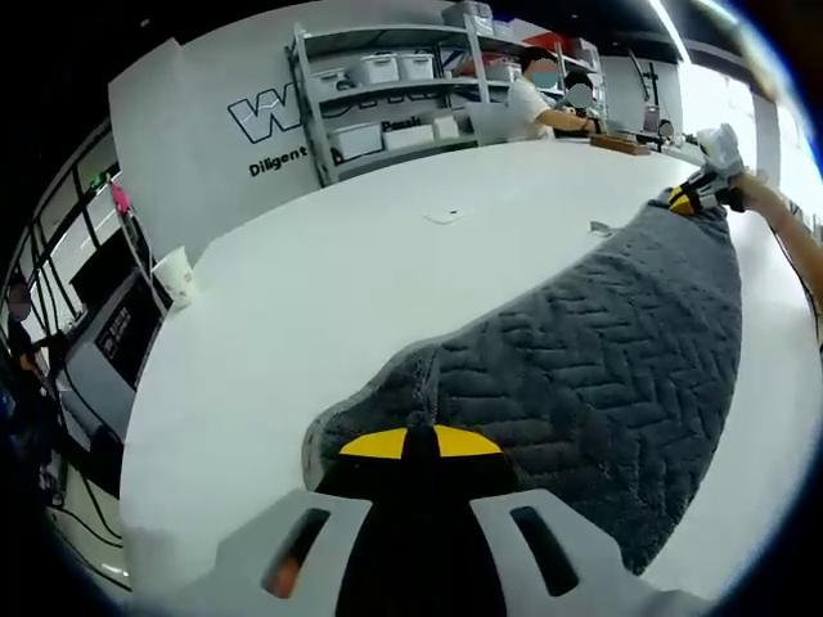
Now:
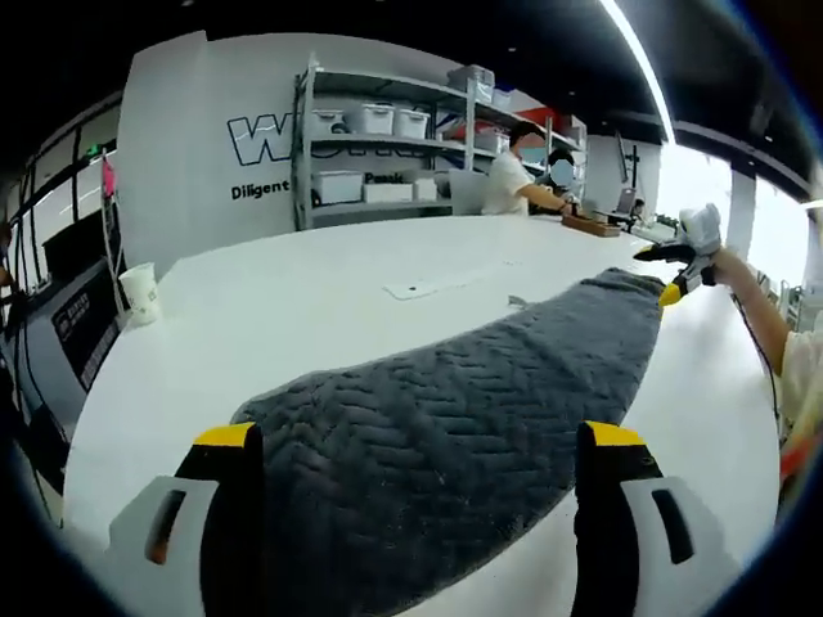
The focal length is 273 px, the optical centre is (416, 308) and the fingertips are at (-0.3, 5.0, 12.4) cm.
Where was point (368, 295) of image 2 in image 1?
[408, 224]
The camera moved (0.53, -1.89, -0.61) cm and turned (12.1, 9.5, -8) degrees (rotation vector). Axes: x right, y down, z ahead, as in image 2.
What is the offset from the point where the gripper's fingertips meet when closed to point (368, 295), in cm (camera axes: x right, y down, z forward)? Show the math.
Same point in image 1: (408, 224)
Lens distortion: too large to triangulate
Estimated depth ≈ 37.3 cm
Right of the camera = (x - centre x) · depth / focal length = (368 - 416) · 37.3 / 273 = -6.6 cm
Down from the camera = (y - centre y) · depth / focal length = (295 - 308) · 37.3 / 273 = -1.8 cm
From the fingertips = (right, down, depth) - fingertips = (-6.6, -1.8, 37.3) - (-0.3, 5.0, 12.4) = (-6.3, -6.8, 24.9) cm
Between the fingers? no
